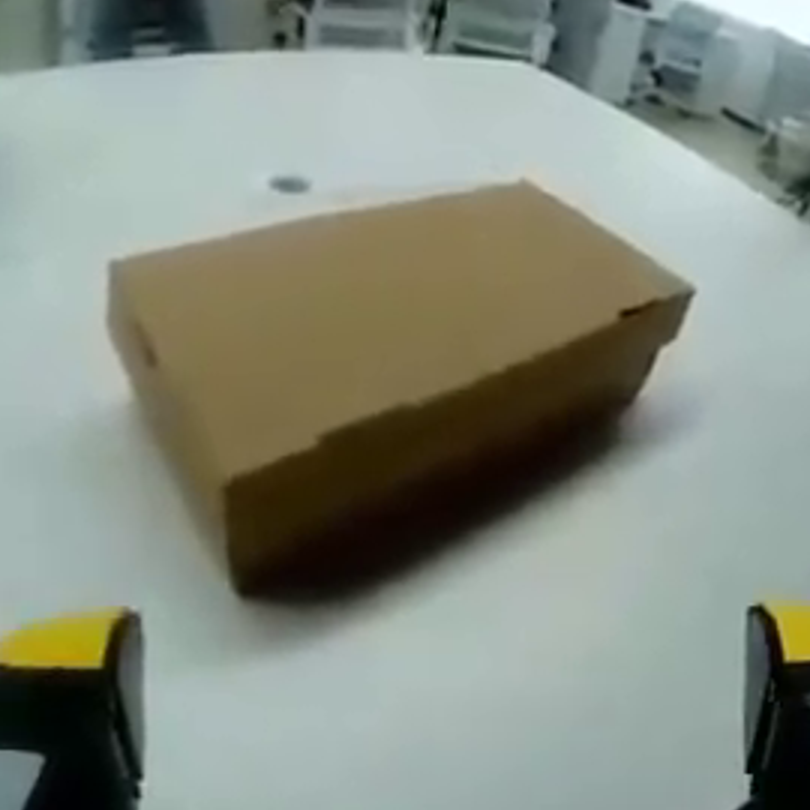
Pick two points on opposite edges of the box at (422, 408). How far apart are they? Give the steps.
Real size: about 18.3 cm
Edge pixels: (379, 208), (448, 525)
Apparent size = sqrt((448 - 379)^2 + (525 - 208)^2) = 324 px
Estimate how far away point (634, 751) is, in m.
0.226
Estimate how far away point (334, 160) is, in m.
0.667
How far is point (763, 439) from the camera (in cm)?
41.5
